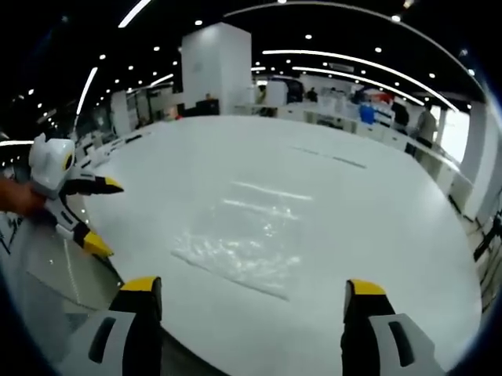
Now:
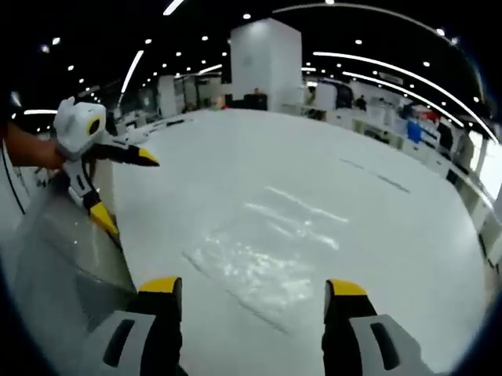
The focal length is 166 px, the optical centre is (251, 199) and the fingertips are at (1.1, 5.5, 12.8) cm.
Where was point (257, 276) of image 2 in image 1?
[244, 258]
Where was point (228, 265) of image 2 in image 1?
[214, 254]
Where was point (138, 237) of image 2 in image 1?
[123, 248]
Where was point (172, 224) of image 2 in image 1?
[152, 229]
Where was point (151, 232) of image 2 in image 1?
[134, 240]
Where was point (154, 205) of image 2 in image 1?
[131, 217]
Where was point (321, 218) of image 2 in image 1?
[289, 202]
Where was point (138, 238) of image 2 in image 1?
[123, 249]
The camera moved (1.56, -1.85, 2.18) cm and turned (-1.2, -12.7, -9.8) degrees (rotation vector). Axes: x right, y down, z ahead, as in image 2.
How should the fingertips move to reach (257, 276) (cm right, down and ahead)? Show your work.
Same point in image 1: (244, 258)
Lens distortion: too large to triangulate
Depth ≈ 17.9 cm
Right of the camera ≈ 0.7 cm
Down from the camera ≈ 9.0 cm
From the fingertips = (right, down, depth) − fingertips = (0.7, 9.0, 17.9) − (1.1, 5.5, 12.8) = (-0.4, 3.5, 5.1) cm
Between the fingers? no
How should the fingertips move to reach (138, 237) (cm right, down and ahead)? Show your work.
Same point in image 1: (123, 248)
Lens distortion: too large to triangulate
Depth ≈ 21.8 cm
Right of the camera ≈ -18.3 cm
Down from the camera ≈ 6.2 cm
From the fingertips = (right, down, depth) − fingertips = (-18.3, 6.2, 21.8) − (1.1, 5.5, 12.8) = (-19.4, 0.7, 9.0) cm
Between the fingers? no
